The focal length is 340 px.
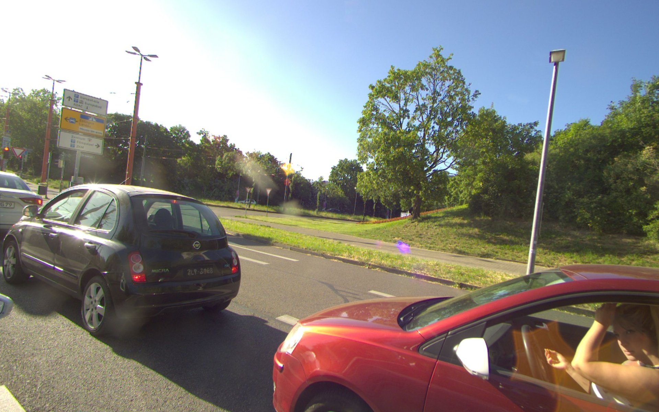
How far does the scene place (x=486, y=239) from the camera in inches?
713

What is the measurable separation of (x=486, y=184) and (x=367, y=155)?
808 cm

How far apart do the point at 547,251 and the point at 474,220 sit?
5735 mm

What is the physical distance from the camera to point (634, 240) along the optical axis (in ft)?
51.2

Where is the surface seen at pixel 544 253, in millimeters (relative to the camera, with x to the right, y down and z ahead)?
(9783, 1703, 15512)

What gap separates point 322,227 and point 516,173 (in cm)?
1522

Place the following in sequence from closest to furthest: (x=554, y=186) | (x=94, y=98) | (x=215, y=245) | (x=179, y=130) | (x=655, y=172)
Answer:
1. (x=215, y=245)
2. (x=655, y=172)
3. (x=554, y=186)
4. (x=94, y=98)
5. (x=179, y=130)

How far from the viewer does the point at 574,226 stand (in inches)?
695

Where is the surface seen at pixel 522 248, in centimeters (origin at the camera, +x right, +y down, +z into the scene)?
(921, 152, 1631)

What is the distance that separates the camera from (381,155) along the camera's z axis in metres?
20.1

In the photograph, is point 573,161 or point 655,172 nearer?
point 655,172

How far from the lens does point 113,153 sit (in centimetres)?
6940

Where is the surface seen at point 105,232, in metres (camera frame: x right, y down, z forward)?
(-2.78, 0.20, 4.17)

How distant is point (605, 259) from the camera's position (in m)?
14.3

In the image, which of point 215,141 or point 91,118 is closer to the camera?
point 91,118

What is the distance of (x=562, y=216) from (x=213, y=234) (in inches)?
762

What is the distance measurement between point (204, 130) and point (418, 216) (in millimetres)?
64215

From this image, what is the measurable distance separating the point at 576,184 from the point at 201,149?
230 ft

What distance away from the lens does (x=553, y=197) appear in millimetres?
18692

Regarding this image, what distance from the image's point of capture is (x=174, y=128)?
73.0 m

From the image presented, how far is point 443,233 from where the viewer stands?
2008cm

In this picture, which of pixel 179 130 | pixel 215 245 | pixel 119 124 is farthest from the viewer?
pixel 179 130
